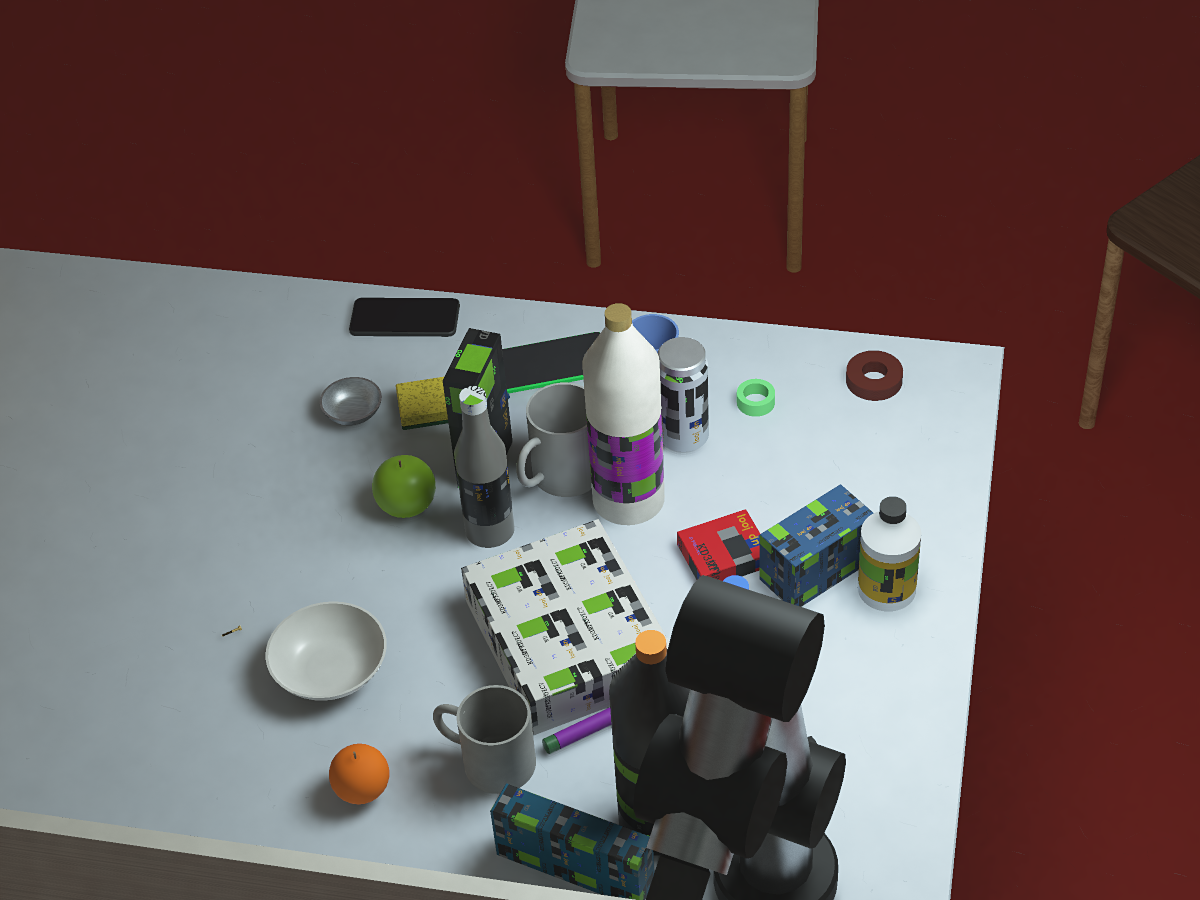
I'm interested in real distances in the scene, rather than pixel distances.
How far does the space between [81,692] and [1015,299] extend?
212.9 centimetres

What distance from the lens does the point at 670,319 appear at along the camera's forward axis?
2746mm

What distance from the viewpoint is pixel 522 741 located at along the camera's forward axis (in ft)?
7.65

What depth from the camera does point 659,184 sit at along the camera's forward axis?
431.0 centimetres

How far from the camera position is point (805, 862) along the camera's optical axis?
221.5 cm

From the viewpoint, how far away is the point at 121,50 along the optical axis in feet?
15.41

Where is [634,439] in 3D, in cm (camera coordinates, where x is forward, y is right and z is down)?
(252.3, 4.0, -1.2)

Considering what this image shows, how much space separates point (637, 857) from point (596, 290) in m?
2.02

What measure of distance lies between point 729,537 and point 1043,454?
1.35 metres

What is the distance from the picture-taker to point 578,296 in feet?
13.46

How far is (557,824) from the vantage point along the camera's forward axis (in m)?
2.25

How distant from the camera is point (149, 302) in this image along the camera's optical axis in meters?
2.94

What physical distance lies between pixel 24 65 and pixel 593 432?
2.59 metres

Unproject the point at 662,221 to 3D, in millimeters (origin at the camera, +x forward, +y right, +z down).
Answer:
(4234, 121, -443)

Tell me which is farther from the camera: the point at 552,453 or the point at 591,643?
the point at 552,453

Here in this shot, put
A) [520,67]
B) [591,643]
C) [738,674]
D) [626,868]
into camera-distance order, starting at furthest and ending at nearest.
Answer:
[520,67] → [591,643] → [626,868] → [738,674]

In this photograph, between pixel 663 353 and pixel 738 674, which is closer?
pixel 738 674
